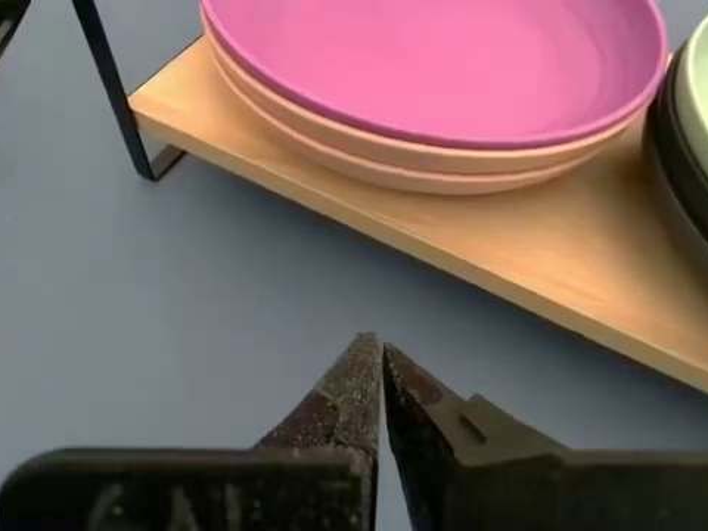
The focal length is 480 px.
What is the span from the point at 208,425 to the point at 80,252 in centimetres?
10.2

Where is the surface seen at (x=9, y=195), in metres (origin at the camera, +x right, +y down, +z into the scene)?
(-0.168, -0.034, 0.223)

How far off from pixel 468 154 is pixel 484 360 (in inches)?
3.77

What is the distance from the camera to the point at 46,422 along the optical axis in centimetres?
17.4

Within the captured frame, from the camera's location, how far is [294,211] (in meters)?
0.241

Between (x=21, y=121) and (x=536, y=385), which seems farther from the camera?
(x=21, y=121)

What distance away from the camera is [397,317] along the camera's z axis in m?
0.216

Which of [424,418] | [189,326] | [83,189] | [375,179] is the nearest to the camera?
[424,418]

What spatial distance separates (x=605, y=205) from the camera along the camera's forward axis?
21.0 centimetres

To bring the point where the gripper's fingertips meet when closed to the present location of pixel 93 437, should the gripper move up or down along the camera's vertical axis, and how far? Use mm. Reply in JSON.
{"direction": "down", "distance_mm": 46}

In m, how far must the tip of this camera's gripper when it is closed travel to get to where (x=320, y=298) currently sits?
0.110

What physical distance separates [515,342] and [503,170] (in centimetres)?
8.6

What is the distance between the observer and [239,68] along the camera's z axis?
6.53 inches

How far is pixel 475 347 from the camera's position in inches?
8.40

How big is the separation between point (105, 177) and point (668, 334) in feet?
0.847

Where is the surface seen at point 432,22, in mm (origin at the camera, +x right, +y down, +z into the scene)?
(36, -110, 219)

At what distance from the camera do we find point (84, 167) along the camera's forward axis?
0.239 meters

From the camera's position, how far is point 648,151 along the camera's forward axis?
0.599ft

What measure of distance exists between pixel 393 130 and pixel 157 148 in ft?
0.499

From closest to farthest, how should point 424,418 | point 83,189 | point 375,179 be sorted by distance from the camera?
1. point 424,418
2. point 375,179
3. point 83,189

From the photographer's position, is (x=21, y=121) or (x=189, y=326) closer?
(x=189, y=326)

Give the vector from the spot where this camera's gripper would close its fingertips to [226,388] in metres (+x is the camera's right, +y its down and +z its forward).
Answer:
(-0.056, 0.030, 0.081)

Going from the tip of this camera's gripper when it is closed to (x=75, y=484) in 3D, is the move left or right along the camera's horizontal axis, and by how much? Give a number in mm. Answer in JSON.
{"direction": "left", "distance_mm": 26}

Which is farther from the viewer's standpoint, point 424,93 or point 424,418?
point 424,93

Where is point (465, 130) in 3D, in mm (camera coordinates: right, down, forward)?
(43, -52, 188)

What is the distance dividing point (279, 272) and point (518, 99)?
0.415 ft

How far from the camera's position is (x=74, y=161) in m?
0.240
